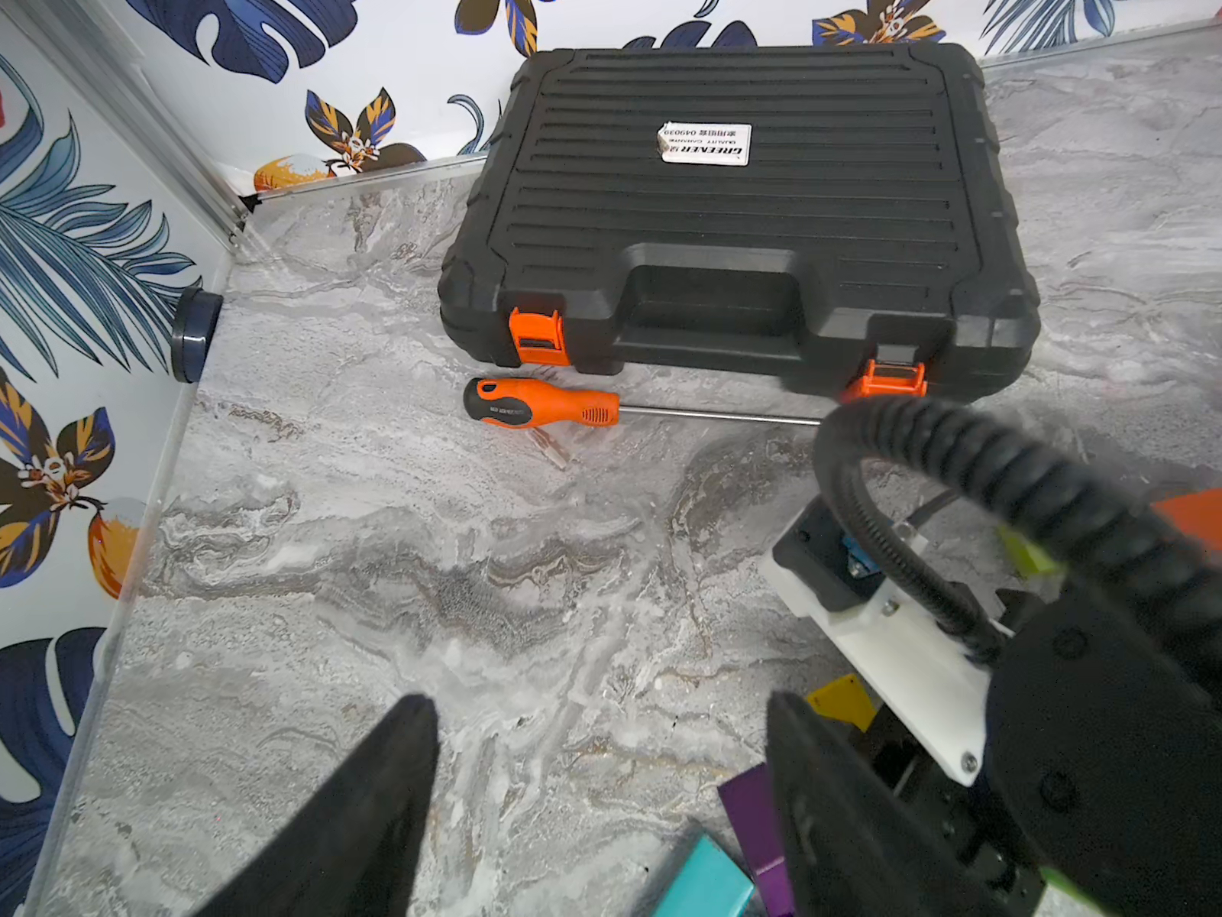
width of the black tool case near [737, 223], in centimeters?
35.7
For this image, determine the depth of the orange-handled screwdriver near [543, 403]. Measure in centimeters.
35.4
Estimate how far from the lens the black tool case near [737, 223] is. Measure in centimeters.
33.5
